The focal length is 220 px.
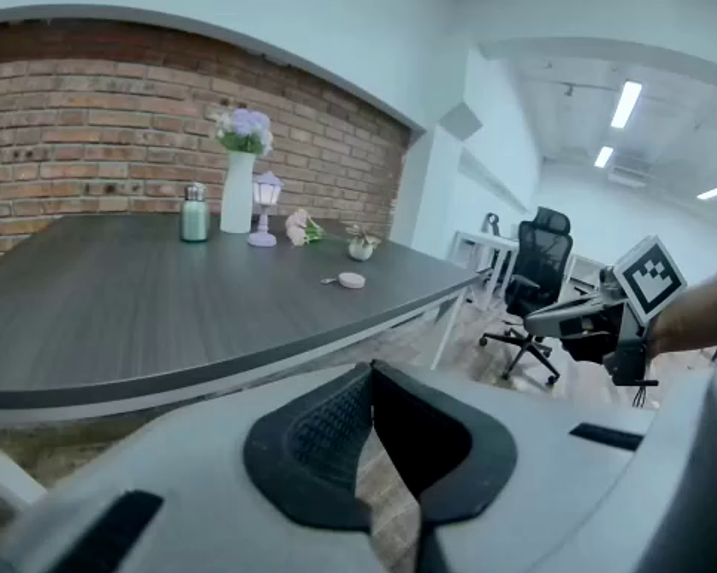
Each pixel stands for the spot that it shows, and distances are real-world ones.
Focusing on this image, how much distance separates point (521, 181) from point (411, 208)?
10.351 feet

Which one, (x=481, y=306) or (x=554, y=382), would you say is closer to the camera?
(x=554, y=382)

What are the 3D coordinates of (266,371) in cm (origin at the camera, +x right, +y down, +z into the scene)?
(-10.3, 9.8, 24.1)

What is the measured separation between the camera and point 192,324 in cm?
23.0

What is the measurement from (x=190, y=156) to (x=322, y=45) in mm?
671

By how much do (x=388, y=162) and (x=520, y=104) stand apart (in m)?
2.812

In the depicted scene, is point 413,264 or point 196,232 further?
point 413,264

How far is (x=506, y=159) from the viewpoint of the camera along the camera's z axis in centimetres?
223.3

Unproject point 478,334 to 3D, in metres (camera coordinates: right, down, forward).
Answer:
(0.950, 0.406, 1.674)

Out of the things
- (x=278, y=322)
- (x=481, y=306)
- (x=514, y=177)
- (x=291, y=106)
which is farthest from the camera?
(x=514, y=177)

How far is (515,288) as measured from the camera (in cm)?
133.9

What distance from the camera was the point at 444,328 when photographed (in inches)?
28.38

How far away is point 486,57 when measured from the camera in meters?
0.919

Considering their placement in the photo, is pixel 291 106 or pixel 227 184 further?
pixel 291 106

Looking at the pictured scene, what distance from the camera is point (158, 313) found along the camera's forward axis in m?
0.224

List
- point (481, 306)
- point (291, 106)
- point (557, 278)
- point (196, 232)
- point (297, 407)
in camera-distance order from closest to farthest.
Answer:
point (297, 407)
point (196, 232)
point (291, 106)
point (557, 278)
point (481, 306)

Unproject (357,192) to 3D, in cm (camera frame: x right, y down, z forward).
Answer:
(-0.9, -52.4, 117.3)

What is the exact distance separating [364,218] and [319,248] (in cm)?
76.4

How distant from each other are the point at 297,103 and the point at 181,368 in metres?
1.034

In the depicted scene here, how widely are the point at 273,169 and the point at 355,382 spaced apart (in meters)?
0.972

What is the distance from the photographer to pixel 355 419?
0.098 metres

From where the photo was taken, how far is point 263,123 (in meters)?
0.464

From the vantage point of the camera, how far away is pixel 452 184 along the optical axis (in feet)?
4.731
